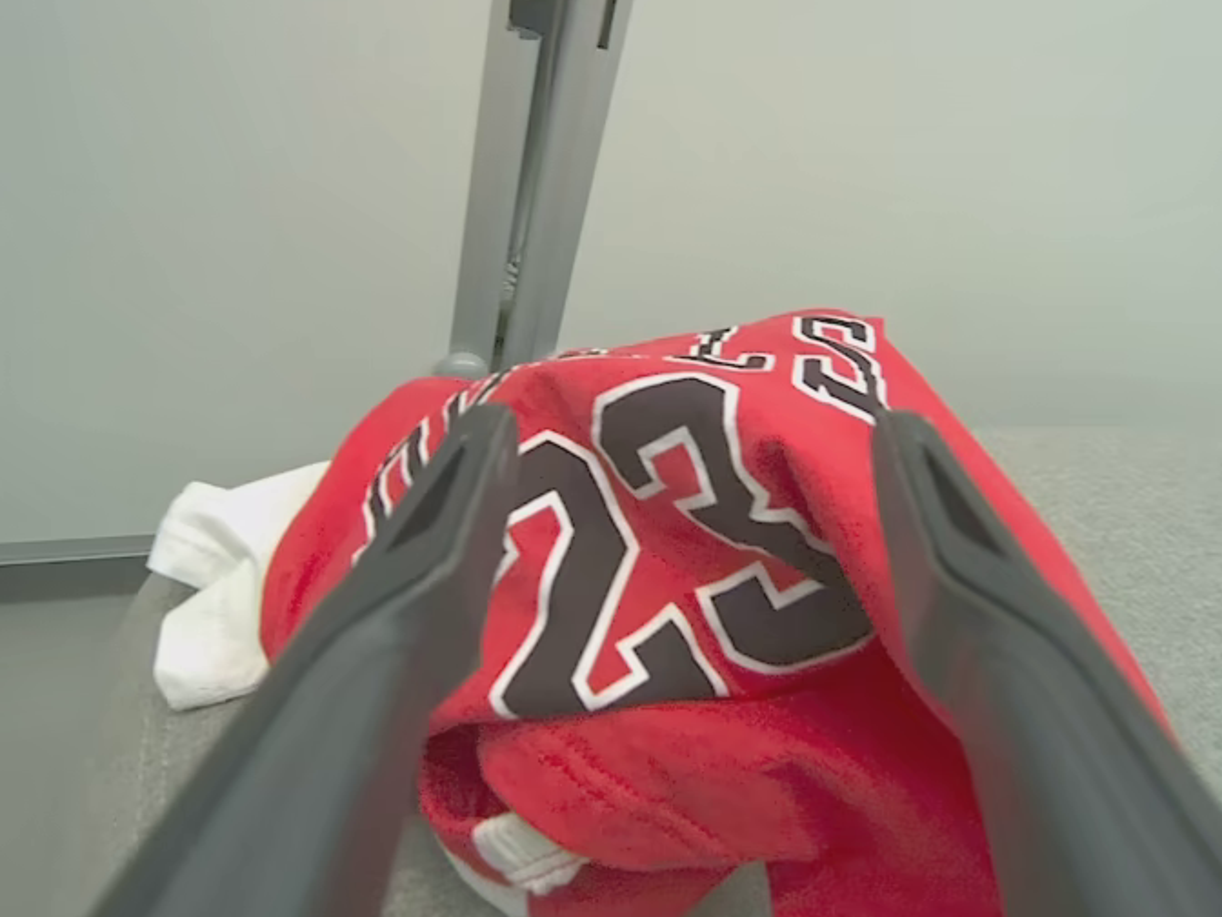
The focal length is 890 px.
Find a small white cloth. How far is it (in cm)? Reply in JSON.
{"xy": [220, 528], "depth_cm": 29.9}
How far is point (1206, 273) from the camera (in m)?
0.880
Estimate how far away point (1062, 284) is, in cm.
81.7
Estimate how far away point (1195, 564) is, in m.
0.402
